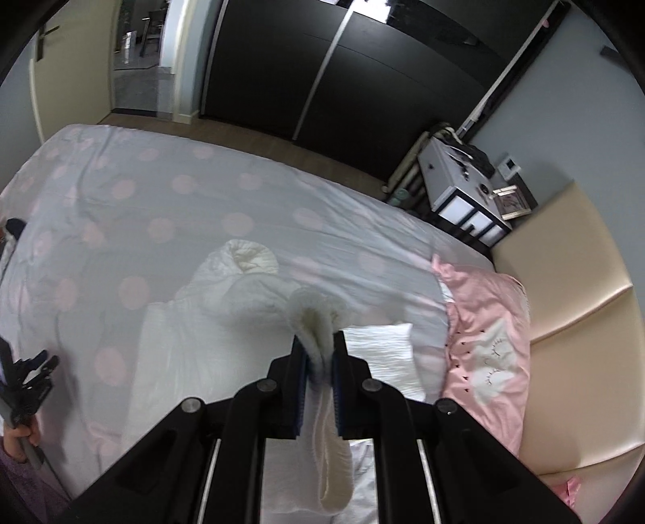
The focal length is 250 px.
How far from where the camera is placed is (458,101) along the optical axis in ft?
3.087

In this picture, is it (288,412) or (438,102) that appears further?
(438,102)

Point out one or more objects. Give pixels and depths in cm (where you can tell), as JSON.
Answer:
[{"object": "dark wardrobe", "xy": [343, 73], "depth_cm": 96.9}, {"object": "nightstand", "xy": [464, 190], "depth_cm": 75.3}, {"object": "cream headboard", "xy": [573, 315]}, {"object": "bed", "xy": [250, 202], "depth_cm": 56.8}, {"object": "white garment", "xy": [226, 323]}, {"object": "pink pillow", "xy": [488, 343], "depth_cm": 52.9}]

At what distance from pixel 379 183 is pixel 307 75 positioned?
81.3 cm

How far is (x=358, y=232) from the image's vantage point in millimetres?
635

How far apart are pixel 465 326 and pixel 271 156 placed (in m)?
1.277

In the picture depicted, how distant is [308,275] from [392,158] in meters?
1.168

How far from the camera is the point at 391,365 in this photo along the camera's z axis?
0.471 metres

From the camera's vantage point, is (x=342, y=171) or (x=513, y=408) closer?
(x=513, y=408)

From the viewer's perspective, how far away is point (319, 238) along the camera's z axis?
0.581 metres

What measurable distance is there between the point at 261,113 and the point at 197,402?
156.9cm

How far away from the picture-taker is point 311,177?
2.236 feet

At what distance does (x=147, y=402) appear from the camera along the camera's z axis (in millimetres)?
282

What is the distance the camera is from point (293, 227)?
57.2cm

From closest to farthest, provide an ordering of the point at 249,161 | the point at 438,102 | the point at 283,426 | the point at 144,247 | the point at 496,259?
the point at 283,426
the point at 144,247
the point at 249,161
the point at 496,259
the point at 438,102

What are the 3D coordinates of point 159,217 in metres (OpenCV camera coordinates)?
(-0.357, -0.127, 0.464)

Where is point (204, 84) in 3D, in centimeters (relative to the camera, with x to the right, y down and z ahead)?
(-70.2, -116.6, 106.7)

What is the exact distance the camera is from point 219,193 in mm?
549
